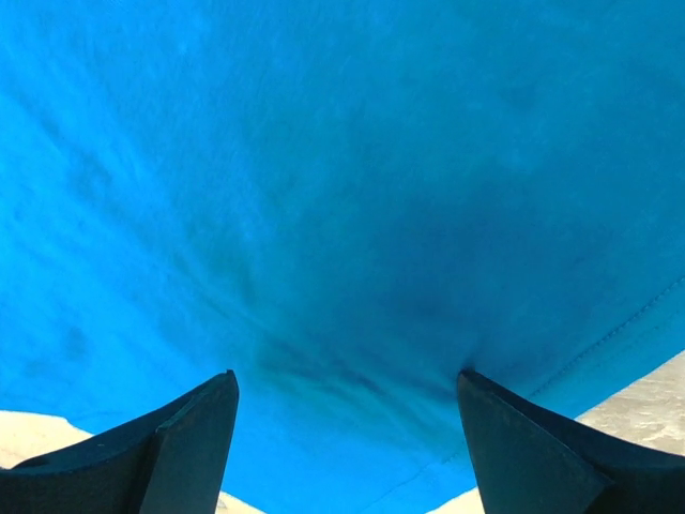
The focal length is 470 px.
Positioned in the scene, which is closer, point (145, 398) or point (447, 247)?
point (447, 247)

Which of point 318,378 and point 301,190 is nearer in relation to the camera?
point 301,190

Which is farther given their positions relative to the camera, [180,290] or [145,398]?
[145,398]

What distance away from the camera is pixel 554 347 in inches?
5.25

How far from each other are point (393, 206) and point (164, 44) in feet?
0.211

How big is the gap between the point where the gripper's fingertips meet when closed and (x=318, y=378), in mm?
18

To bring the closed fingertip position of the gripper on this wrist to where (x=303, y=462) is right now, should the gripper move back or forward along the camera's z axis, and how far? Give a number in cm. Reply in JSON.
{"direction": "forward", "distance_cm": 4.8}

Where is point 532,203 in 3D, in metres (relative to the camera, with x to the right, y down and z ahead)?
(0.045, -0.013, 0.109)

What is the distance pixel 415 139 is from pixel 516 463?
2.88 inches

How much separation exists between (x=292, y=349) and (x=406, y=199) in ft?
0.221

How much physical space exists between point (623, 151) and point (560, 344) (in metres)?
0.059

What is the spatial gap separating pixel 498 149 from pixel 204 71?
0.226ft

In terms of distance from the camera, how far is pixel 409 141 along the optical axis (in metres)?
0.107

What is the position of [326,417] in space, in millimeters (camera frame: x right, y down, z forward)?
(-6, 59, 172)

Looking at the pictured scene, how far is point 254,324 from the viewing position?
151 millimetres

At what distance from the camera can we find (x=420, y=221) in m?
0.118

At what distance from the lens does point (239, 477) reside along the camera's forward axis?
21.0cm

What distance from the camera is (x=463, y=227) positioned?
116 mm

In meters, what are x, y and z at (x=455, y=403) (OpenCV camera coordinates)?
(0.038, 0.049, 0.154)

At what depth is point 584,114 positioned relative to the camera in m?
0.096

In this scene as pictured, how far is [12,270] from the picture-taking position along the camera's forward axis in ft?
0.521

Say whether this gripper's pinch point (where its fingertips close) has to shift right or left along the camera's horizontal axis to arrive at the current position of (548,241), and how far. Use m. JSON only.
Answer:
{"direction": "right", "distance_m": 0.050}

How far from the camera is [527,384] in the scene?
0.471 ft

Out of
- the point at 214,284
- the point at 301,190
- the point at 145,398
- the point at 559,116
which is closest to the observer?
the point at 559,116

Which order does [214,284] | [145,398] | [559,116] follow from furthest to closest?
1. [145,398]
2. [214,284]
3. [559,116]

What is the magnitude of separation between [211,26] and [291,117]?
0.025 m

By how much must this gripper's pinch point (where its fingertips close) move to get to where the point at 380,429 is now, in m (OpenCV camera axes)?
(0.012, 0.026, 0.025)
